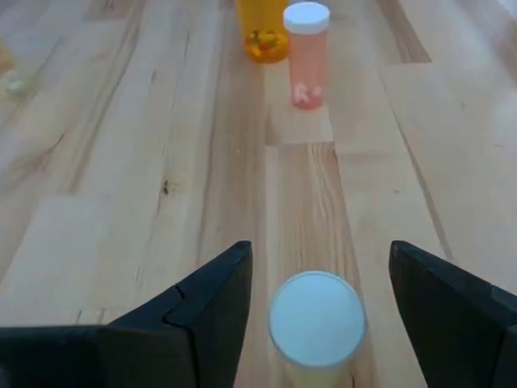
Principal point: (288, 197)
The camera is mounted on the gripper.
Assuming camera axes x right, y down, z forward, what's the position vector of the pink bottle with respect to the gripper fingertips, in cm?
(0.3, -9.6, 11.6)
